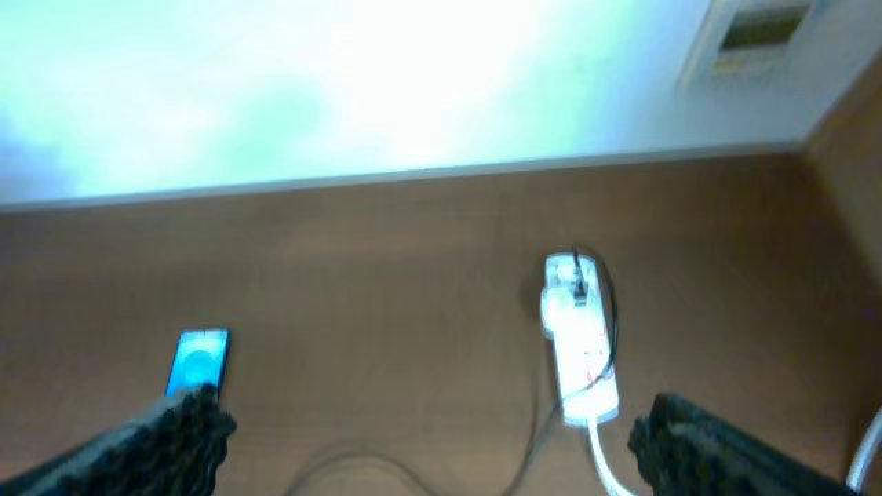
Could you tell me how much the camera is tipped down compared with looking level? About 59 degrees
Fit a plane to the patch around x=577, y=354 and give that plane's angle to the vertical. About 85 degrees
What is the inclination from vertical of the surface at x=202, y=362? About 89 degrees
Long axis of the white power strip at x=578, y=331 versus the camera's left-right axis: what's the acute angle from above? About 88 degrees
